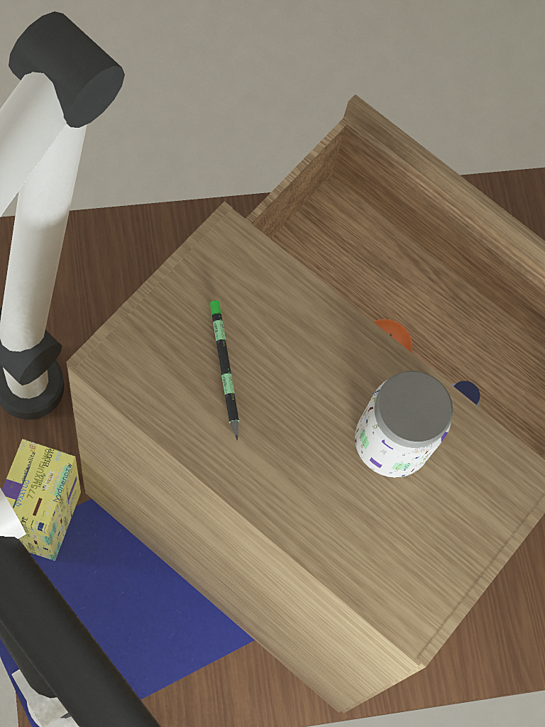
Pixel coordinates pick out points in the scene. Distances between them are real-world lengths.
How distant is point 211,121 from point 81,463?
1492 millimetres

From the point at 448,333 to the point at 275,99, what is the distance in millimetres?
1581

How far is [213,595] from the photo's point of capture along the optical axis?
160.7 cm

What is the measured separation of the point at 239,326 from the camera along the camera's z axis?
1.265 metres

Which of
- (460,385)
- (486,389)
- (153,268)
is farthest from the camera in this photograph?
(153,268)

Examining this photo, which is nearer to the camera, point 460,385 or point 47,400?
point 460,385

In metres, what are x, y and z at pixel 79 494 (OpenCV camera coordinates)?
(-0.251, 0.170, 1.676)

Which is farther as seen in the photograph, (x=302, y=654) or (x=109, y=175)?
(x=109, y=175)

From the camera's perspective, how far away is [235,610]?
1.581 m

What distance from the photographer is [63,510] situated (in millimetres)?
1575

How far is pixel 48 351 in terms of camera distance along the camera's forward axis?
1552mm

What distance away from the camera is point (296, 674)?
1.631 meters

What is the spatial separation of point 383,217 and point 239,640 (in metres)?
0.568

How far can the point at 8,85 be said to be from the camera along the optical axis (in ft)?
9.395

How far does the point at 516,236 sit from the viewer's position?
1.355 m

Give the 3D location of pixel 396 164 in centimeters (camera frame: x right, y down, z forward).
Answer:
(13.3, -21.5, 139.4)

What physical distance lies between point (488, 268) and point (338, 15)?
1.742 meters
